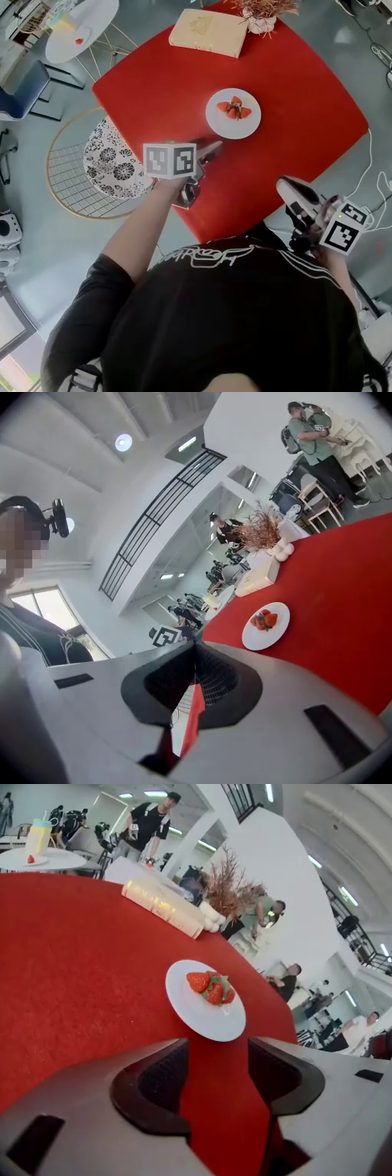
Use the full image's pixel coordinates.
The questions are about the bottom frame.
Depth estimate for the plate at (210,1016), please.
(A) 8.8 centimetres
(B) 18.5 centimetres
B
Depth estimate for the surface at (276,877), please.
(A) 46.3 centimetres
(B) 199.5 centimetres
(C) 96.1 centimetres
B
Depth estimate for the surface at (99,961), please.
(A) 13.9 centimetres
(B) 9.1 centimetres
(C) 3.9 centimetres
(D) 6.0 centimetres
A
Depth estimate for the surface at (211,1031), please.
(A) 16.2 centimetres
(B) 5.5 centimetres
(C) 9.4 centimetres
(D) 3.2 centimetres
A
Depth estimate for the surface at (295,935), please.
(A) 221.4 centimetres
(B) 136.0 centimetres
A
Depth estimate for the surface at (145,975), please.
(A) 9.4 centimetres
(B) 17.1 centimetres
B
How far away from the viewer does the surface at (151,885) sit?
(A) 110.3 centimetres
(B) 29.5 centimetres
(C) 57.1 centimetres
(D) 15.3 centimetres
B
